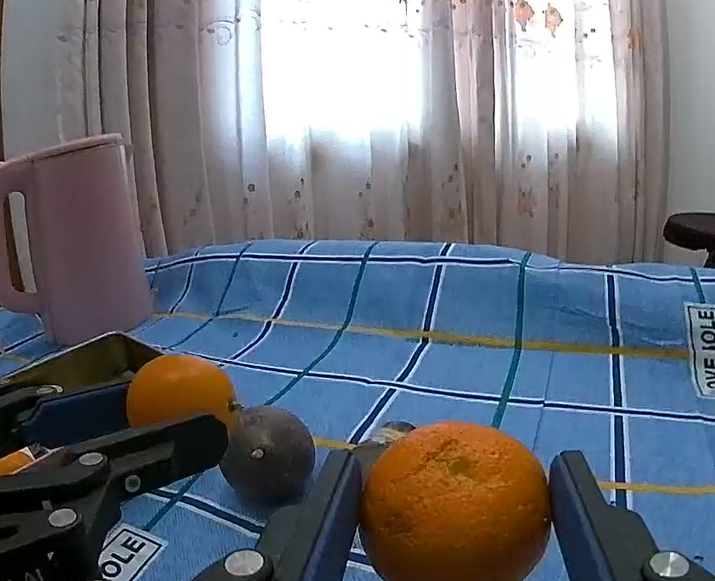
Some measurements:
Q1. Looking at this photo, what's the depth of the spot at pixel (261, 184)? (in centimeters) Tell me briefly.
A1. The distance between the lens and the spot at pixel (261, 184) is 123.3 cm.

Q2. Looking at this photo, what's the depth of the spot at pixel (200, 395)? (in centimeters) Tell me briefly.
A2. The distance between the lens and the spot at pixel (200, 395) is 16.3 cm.

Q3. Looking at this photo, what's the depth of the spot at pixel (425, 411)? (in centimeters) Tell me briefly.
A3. The distance between the lens and the spot at pixel (425, 411) is 32.8 cm.

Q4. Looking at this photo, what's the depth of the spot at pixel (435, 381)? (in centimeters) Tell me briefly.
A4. The distance between the lens and the spot at pixel (435, 381) is 36.4 cm.

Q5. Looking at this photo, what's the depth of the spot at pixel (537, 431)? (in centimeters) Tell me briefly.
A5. The distance between the lens and the spot at pixel (537, 431) is 29.0 cm.

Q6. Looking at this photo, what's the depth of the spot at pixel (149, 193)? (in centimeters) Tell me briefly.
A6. The distance between the lens and the spot at pixel (149, 193) is 109.7 cm.

